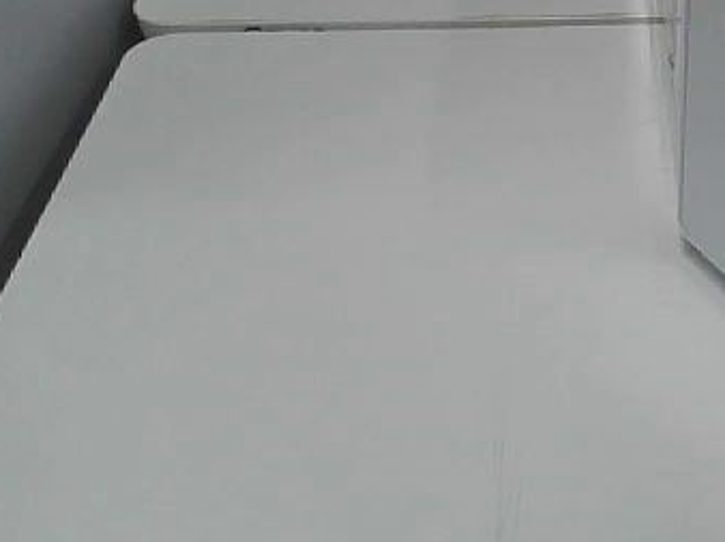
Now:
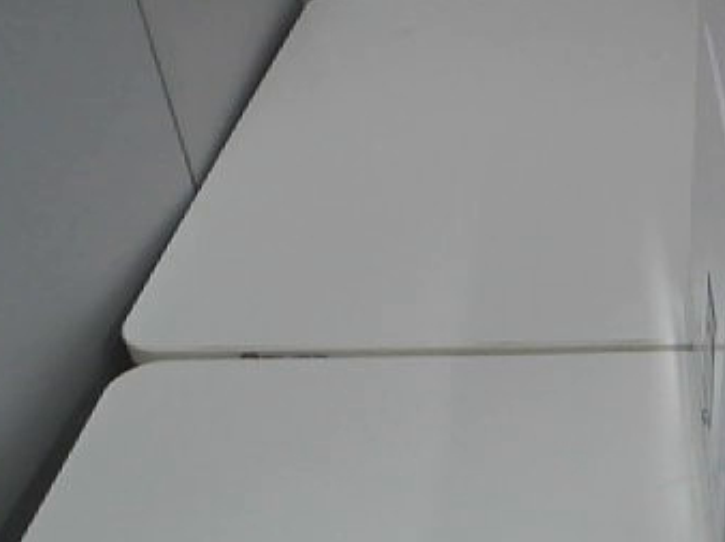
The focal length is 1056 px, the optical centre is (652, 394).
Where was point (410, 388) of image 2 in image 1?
[403, 54]
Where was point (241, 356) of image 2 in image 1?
[245, 29]
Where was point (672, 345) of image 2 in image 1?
[645, 19]
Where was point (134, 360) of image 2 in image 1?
[145, 34]
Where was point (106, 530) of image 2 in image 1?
[139, 160]
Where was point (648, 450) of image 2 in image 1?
[623, 100]
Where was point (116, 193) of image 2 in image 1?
out of view
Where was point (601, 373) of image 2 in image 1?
[579, 41]
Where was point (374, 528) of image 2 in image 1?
[378, 158]
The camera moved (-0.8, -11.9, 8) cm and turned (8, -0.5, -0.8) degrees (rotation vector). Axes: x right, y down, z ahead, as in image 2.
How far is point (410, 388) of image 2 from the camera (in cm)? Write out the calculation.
Same point in image 1: (403, 54)
Lens distortion: small
Corrected for the turn = (403, 54) rotated by (-8, 0.5, 0.8) degrees = (425, 208)
Disparity in y = 208 - 388 = -180 px
Pixels from centre = 208 - 394 = -186 px
Depth = (focal length * move down - pixels from centre * move ahead) / disparity = (1056 * (-11.9) - (-186) * 8) / (-180) = (-12566.4 - (-1488)) / (-180) = -11078.4 / (-180) = 61.5 cm
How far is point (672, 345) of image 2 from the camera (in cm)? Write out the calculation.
Same point in image 1: (645, 19)
Lens distortion: small
Corrected for the turn = (645, 19) rotated by (-8, 0.5, 0.8) degrees = (658, 178)
Disparity in y = 178 - 345 = -167 px
Pixels from centre = 178 - 394 = -216 px
Depth = (focal length * move down - pixels from centre * move ahead) / disparity = (1056 * (-11.9) - (-216) * 8) / (-167) = (-12566.4 - (-1728)) / (-167) = -10838.4 / (-167) = 64.9 cm
